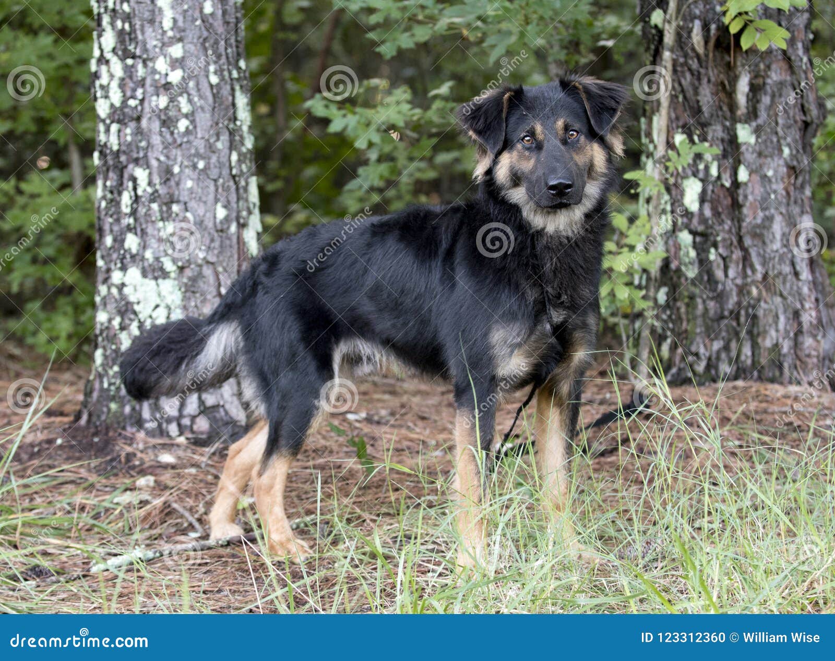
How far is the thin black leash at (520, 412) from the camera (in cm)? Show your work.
Opposite edges: (537, 382), (500, 447)
Physical size ≈ 33.6 cm
Apparent size = √((537 − 500)² + (447 − 382)²) = 75 px
Focal length ≈ 1600 px
Distance = focal length × physical size ÷ apparent size = 1600 × 33.6 ÷ 75 = 716.8 cm
